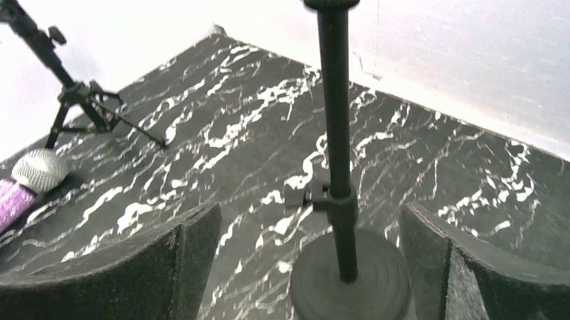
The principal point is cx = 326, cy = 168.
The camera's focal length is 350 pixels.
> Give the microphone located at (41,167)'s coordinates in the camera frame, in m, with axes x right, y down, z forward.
[-0.353, -0.002, 0.422]
